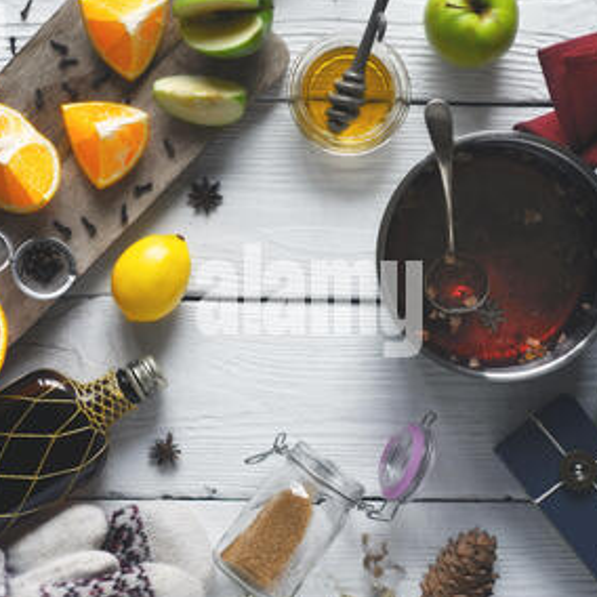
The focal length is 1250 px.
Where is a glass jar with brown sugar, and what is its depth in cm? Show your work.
Position in the image: (314, 511)
Edge pixels: (223, 570), (434, 421)
Size in the image = √((434 − 223)² + (570 − 421)²) = 258 px
Actual size ≈ 16.2 cm
Distance from the camera = focal length × actual size ÷ size in the image = 1250 × 16.2 ÷ 258 = 78.5 cm
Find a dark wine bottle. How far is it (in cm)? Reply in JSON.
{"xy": [11, 455], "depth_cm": 76.9}
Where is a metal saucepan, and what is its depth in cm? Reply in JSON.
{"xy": [507, 190], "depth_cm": 76.1}
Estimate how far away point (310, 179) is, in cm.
80.8
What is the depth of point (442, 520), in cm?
81.3
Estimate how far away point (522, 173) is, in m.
0.758
